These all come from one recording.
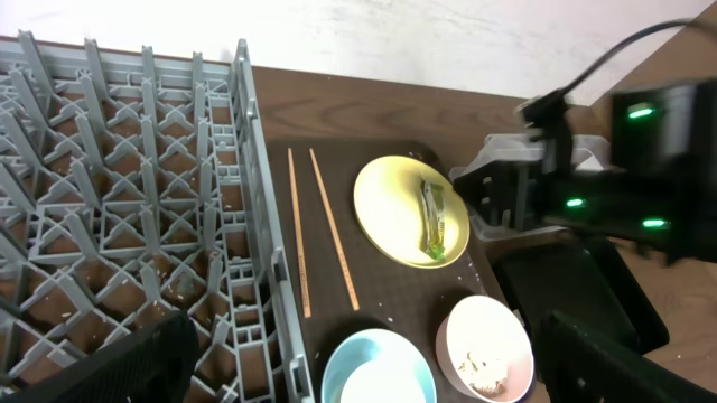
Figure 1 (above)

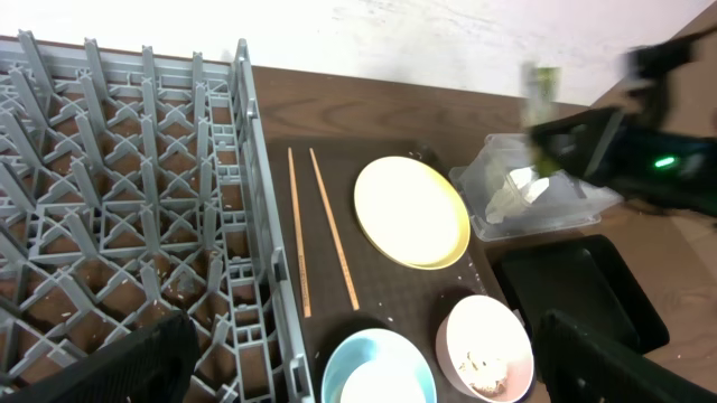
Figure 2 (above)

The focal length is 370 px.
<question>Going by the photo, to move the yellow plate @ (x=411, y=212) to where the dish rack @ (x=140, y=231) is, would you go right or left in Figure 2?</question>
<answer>Left.</answer>
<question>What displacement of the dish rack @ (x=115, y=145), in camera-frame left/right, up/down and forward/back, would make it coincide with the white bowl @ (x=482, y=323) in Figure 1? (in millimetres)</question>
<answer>436 millimetres right; 219 millimetres down; 45 millimetres forward.</answer>
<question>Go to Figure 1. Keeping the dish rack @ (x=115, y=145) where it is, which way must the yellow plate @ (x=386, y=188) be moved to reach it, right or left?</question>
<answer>Left.</answer>
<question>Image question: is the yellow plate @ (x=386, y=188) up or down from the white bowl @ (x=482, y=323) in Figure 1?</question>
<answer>Up.</answer>
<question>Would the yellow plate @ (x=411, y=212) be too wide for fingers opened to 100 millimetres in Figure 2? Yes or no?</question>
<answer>Yes.</answer>
